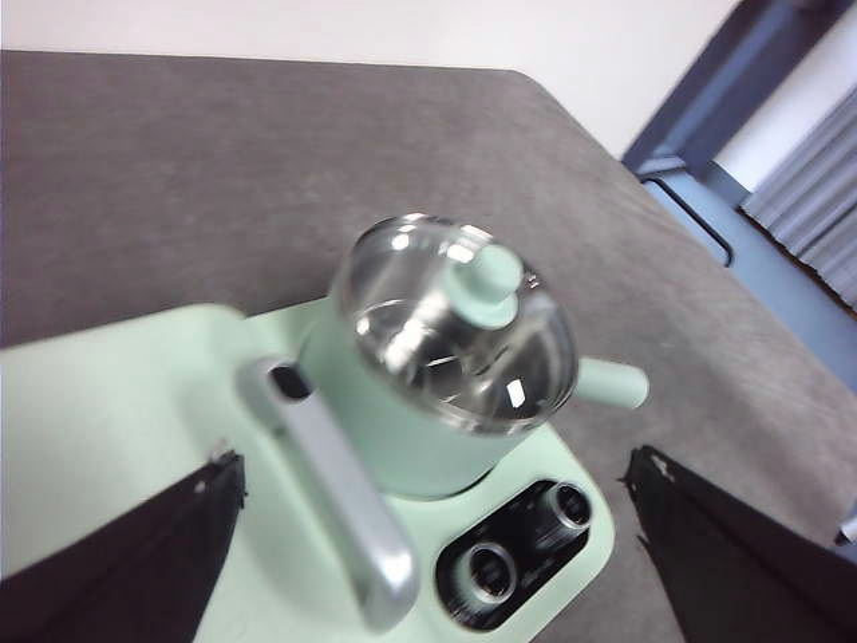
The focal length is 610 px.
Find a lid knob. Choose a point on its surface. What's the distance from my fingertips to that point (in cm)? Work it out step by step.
Where the fingertips would meet: pixel (443, 468), depth ≈ 12.3 cm
Lid knob: pixel (480, 287), depth ≈ 33.4 cm
Forward = object depth − fingertip depth = 33.4 − 12.3 = 21.1 cm
Right of the fingertips ≈ 2.2 cm
Down from the fingertips ≈ -4.9 cm
Distance = √(forward² + right² + down²) = √(21.1² + 2.2² + (-4.9)²) = 21.8 cm
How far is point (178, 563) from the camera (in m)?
0.10
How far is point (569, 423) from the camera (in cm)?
55.8
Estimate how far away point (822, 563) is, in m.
0.08
